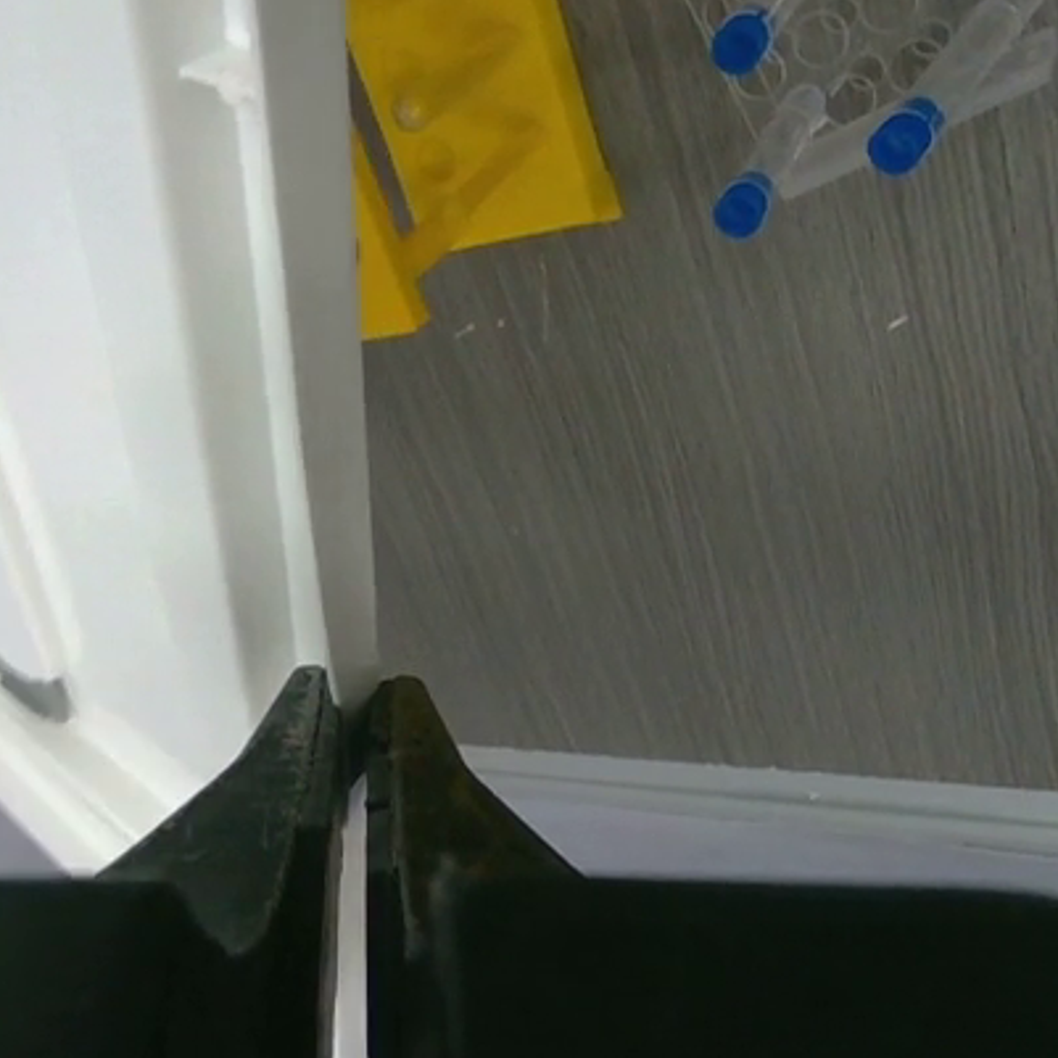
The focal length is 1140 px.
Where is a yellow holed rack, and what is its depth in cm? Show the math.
Pixel: (463, 56)
Edge pixels: (378, 124), (586, 110)
Apparent span = sqrt((586 - 378)**2 + (124 - 110)**2) = 208 px
Physical span ~ 7.4 cm
Depth = focal length * physical span / apparent span = 1140 * 7.4 / 208 = 40.6 cm
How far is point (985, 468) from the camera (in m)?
0.400
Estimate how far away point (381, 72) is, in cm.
39.9
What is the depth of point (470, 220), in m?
0.423
